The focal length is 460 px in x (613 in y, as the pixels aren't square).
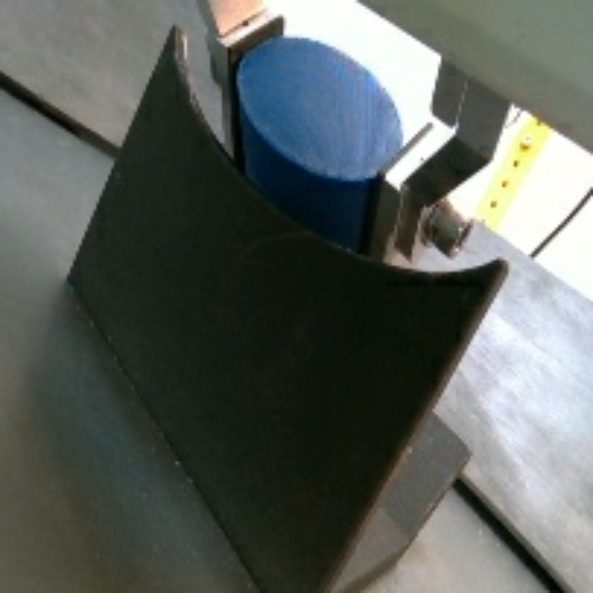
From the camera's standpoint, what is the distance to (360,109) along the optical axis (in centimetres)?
12.1

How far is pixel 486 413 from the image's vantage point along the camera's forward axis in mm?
321

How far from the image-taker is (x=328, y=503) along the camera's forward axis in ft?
0.330

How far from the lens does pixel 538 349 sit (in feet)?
1.174

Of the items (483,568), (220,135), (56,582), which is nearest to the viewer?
(56,582)

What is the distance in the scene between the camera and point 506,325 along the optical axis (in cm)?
37.0

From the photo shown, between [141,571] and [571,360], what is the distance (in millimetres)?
359

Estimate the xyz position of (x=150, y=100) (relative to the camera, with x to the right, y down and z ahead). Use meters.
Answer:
(-0.048, -0.048, 0.149)

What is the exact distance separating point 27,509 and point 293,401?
0.056 m

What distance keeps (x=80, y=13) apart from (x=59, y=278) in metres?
0.276

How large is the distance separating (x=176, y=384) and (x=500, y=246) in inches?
14.81

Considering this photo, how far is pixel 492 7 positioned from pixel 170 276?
0.097 meters

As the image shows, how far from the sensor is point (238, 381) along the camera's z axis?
0.383 feet

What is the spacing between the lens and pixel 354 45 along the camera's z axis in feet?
2.123

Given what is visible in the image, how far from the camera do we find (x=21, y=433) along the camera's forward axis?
0.299ft

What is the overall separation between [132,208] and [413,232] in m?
0.089

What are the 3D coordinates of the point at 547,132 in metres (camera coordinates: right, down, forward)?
(0.263, -0.128, 0.486)

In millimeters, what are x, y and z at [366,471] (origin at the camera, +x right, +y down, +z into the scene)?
(15, 28, 97)

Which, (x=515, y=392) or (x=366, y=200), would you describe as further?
(x=515, y=392)

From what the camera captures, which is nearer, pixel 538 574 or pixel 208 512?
pixel 208 512

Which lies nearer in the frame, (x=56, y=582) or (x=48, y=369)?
(x=56, y=582)

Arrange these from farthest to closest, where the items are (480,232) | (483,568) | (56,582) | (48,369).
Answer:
(480,232) → (483,568) → (48,369) → (56,582)

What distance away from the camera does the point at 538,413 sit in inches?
12.73
